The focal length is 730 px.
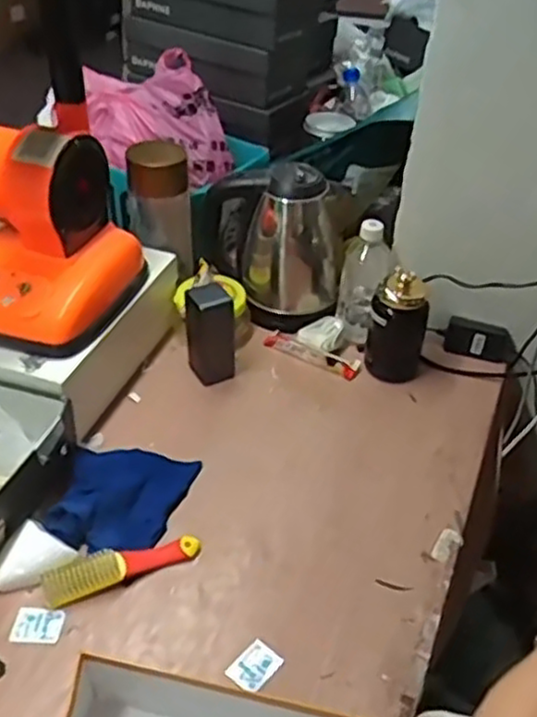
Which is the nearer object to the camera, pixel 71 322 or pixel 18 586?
pixel 18 586

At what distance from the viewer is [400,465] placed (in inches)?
35.29

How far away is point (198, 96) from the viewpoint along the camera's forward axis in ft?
3.724

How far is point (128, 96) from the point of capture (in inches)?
45.65

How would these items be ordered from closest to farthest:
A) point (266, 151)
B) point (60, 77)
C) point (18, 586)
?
point (18, 586)
point (60, 77)
point (266, 151)

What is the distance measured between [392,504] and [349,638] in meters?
0.182

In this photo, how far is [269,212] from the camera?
1.054 metres

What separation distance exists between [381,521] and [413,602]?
0.369 ft

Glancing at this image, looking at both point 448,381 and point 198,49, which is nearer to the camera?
point 448,381

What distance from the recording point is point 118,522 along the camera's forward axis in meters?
0.812

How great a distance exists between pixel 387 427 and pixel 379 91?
74.4 centimetres

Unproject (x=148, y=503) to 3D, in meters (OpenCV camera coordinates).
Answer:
(-0.134, 0.163, 0.835)

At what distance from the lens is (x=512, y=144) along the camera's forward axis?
846 mm

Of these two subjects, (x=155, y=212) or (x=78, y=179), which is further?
(x=155, y=212)

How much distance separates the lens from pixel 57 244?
2.812 feet

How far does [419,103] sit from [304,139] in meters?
0.363

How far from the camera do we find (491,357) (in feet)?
3.434

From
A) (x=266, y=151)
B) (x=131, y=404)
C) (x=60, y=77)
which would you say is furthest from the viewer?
(x=266, y=151)

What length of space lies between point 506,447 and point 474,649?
38.8 cm

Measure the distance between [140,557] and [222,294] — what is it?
1.109 feet

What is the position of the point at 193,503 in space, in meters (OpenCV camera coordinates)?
(-0.084, 0.164, 0.837)

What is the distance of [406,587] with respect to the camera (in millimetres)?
766

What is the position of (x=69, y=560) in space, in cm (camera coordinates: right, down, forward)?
(-20.2, 20.6, 76.4)
